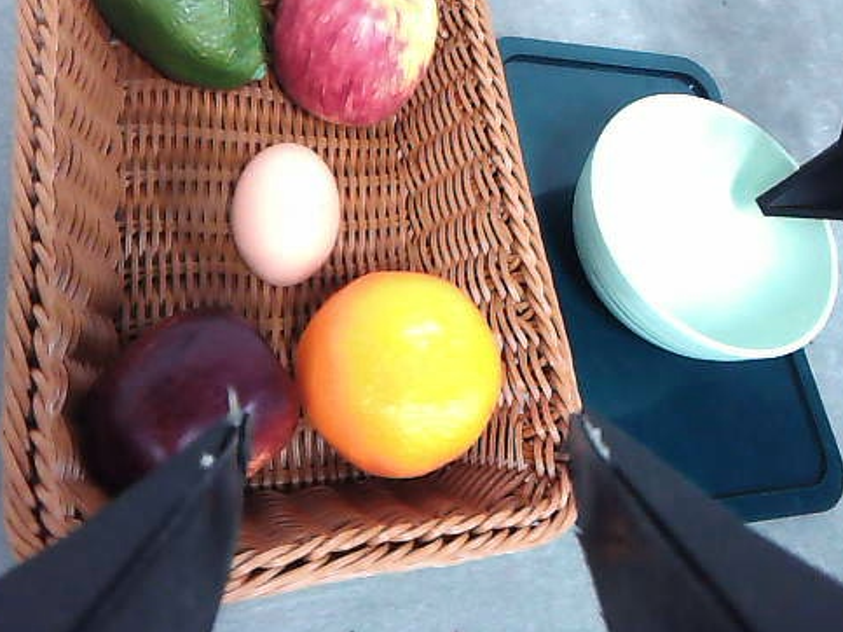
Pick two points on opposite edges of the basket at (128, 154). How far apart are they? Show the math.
Actual size ~ 19.8 cm
Opposite edges: (13, 215), (538, 234)
Apparent size = sqrt((538 - 13)**2 + (234 - 215)**2) = 525 px
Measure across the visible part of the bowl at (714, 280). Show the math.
Actual size ~ 13.4 cm
Opposite edges: (631, 106), (763, 356)
Apparent size = sqrt((763 - 631)**2 + (356 - 106)**2) = 283 px
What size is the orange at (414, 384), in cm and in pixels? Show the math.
Actual size ~ 7.4 cm
Opposite edges: (328, 299), (472, 442)
Apparent size = sqrt((472 - 328)**2 + (442 - 299)**2) = 203 px
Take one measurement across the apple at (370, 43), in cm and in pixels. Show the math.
Actual size ~ 6.7 cm
Opposite edges: (280, 3), (425, 68)
Apparent size = sqrt((425 - 280)**2 + (68 - 3)**2) = 159 px
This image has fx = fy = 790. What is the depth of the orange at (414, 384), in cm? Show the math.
Depth = focal length * actual size / apparent size = 790 * 7.4 / 203 = 28.8 cm
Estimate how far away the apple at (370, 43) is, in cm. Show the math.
Depth = focal length * actual size / apparent size = 790 * 6.7 / 159 = 33.3 cm
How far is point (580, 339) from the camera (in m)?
0.397
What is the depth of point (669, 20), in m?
0.523
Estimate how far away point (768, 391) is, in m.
0.425
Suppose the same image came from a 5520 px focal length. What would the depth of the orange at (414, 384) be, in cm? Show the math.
Depth = focal length * actual size / apparent size = 5520 * 7.4 / 203 = 201.2 cm
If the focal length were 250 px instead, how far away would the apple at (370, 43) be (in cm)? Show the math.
Depth = focal length * actual size / apparent size = 250 * 6.7 / 159 = 10.5 cm
